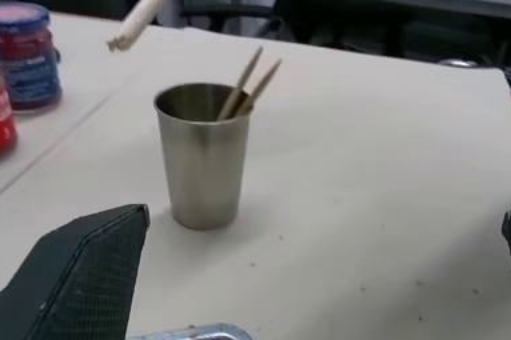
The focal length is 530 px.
With the gripper opened to 4 cm, will the metal cup fit between the fingers?
(1) Yes
(2) No
Answer:
2
Quick question, how long is the metal cup?
(1) 5.4 cm
(2) 1.6 cm
(3) 9.9 cm
(4) 2.9 cm
Answer:
3
